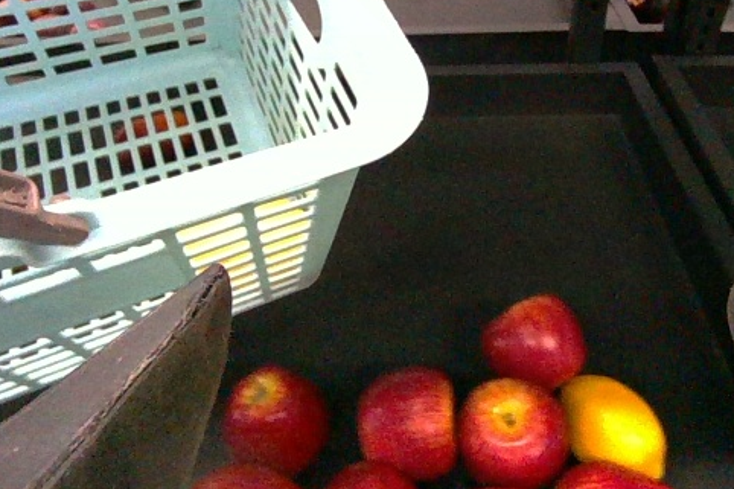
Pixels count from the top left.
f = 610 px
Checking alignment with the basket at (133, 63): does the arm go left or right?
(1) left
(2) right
1
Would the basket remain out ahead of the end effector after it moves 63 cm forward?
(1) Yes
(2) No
2
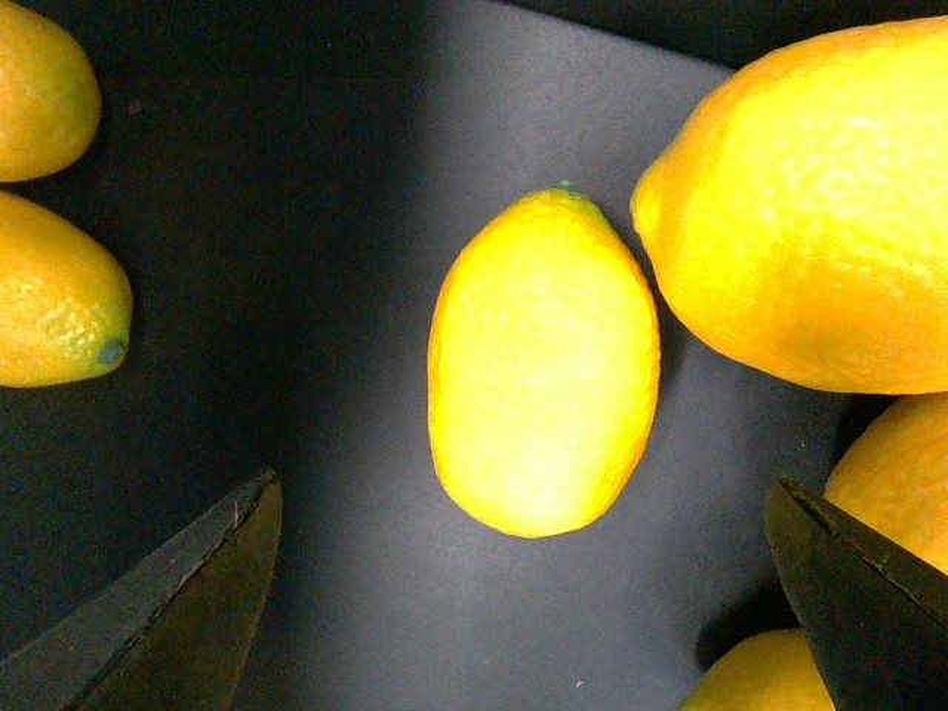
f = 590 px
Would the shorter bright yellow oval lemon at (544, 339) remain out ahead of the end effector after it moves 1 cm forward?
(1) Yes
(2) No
1
